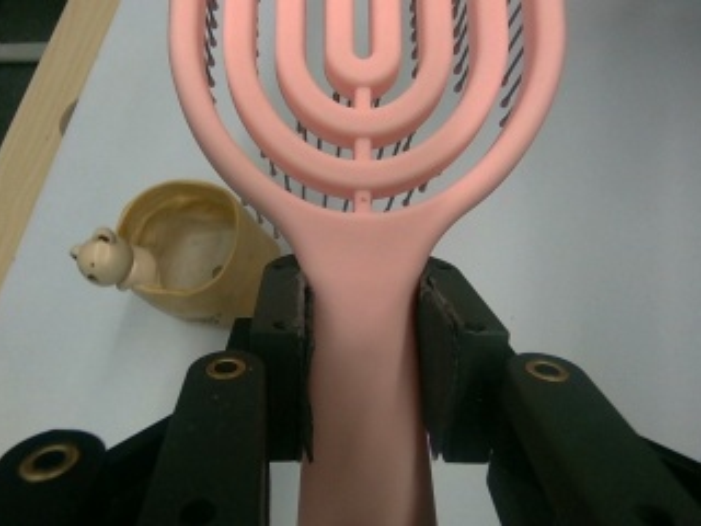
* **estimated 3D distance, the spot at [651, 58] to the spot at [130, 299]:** 38.1cm
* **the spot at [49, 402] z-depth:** 31.2cm
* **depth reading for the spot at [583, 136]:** 30.4cm
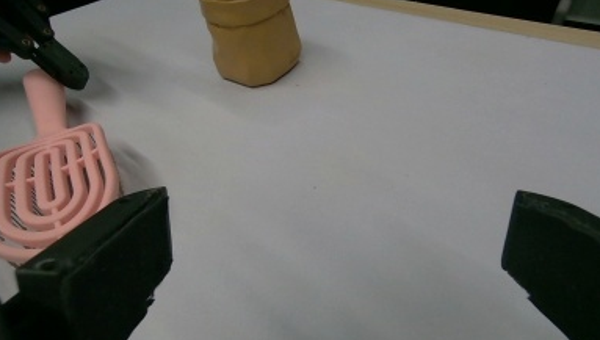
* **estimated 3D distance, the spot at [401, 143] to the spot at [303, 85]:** 11.3cm
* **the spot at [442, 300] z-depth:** 16.1cm
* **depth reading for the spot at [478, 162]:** 22.3cm
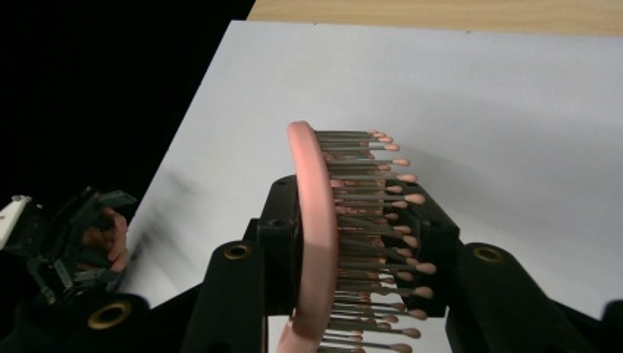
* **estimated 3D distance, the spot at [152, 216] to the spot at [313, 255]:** 50.5cm
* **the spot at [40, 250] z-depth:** 36.9cm
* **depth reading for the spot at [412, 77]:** 30.6cm
